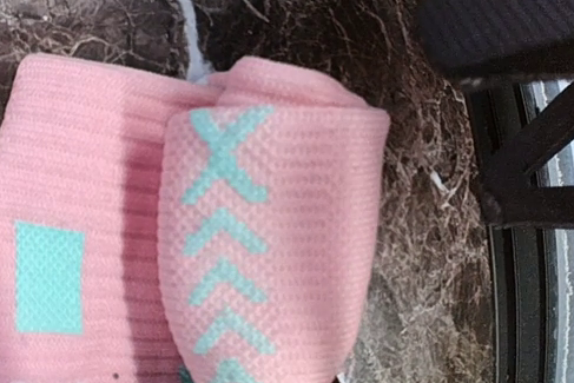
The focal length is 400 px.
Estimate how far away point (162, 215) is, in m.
0.066
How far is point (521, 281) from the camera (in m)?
0.158
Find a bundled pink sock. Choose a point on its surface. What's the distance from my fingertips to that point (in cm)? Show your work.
Where the fingertips would meet: pixel (273, 366), depth ~ 9.2 cm
Bundled pink sock: pixel (271, 173), depth ~ 6.1 cm
Ahead = object depth - fingertip depth = 6.1 - 9.2 = -3.1 cm
Right of the fingertips ~ -0.1 cm
Down from the fingertips ~ -5.1 cm
Total distance = sqrt(ahead**2 + right**2 + down**2) = sqrt((-3.1)**2 + (-0.1)**2 + (-5.1)**2) = 6.0 cm
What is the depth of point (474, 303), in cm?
14.5
